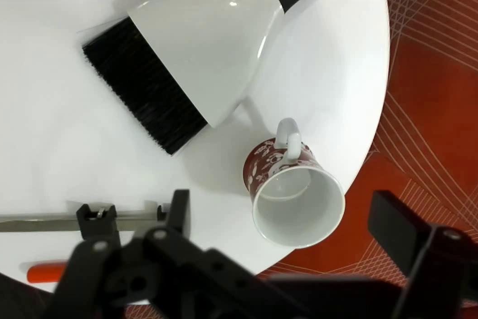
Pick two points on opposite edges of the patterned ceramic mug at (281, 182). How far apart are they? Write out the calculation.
Actual size ≈ 12.8 cm
Endpoints: (255, 146), (322, 240)
Size in pixels = √((322 - 255)² + (240 - 146)²) = 115 px
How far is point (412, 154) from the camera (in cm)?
76.8
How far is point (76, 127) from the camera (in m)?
0.381
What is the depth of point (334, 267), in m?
0.909
